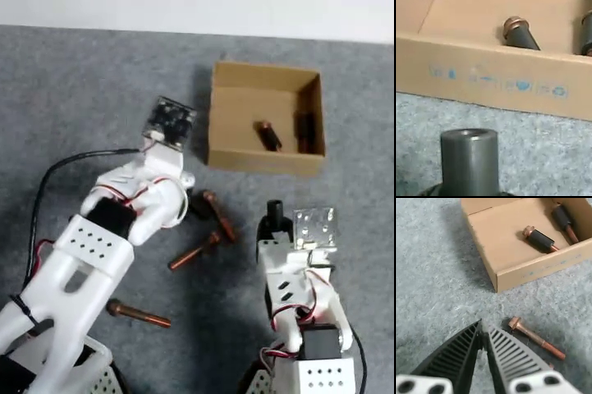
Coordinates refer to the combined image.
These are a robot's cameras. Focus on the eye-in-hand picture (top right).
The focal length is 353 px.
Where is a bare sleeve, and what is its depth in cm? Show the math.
Pixel: (470, 177)
Opposite edges: (441, 187), (499, 187)
Apparent size = 499 - 441 = 58 px
Physical size ~ 1.9 cm
Distance from the camera = focal length * physical size / apparent size = 353 * 1.9 / 58 = 11.6 cm
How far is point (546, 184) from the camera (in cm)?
20.4
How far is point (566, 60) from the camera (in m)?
0.19
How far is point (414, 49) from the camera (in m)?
0.21
